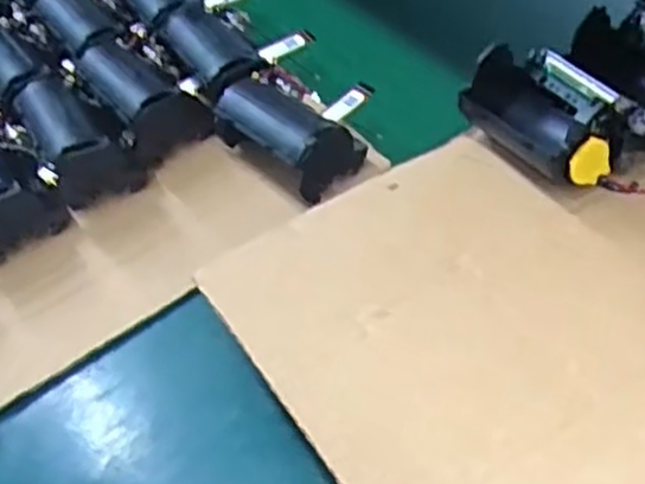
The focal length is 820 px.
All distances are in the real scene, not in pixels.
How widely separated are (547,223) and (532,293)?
1.49 inches

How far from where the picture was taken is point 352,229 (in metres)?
0.345

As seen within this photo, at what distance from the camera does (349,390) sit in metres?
0.291

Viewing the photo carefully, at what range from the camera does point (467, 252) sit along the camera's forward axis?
33.0 cm

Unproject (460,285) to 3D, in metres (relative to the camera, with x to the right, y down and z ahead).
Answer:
(0.054, 0.017, 0.320)

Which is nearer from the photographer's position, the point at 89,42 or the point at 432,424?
the point at 432,424

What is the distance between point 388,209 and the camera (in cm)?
35.2

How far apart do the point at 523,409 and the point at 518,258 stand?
68 mm

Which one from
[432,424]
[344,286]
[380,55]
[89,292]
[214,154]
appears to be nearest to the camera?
[432,424]

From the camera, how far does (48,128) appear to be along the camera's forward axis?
1.331 feet

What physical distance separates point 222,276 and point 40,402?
0.106m

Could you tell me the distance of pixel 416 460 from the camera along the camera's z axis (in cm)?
27.5

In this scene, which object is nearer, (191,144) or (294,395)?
(294,395)

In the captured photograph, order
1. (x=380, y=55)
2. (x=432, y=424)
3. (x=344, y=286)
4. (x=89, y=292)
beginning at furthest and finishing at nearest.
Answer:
(x=380, y=55), (x=89, y=292), (x=344, y=286), (x=432, y=424)

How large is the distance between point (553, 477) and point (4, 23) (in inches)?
15.06

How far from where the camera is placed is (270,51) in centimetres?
47.0

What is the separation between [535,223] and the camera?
0.339m

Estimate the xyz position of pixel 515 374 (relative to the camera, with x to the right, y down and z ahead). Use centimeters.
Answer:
(7.0, 4.8, 29.4)

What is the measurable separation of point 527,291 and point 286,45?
0.230 m

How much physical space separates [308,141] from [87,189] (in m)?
0.118

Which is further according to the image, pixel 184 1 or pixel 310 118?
pixel 184 1

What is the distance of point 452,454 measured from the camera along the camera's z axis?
0.276 metres

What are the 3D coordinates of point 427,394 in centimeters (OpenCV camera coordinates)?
(3.7, 5.4, 29.1)
